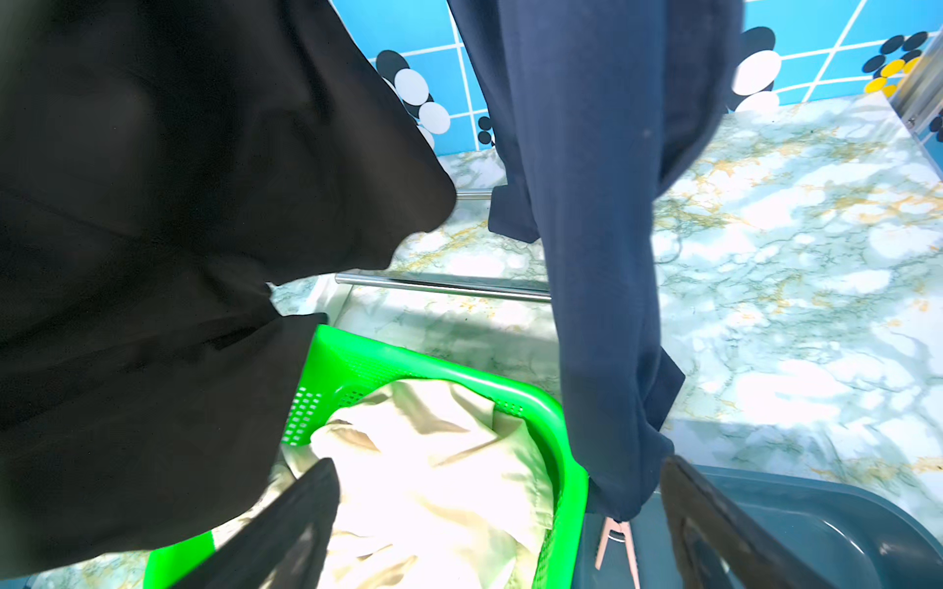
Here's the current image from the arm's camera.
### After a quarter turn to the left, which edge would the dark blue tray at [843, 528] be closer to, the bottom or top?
Top.

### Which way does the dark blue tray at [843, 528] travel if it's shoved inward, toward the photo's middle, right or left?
Left.

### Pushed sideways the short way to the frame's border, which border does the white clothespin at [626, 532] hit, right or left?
Right.

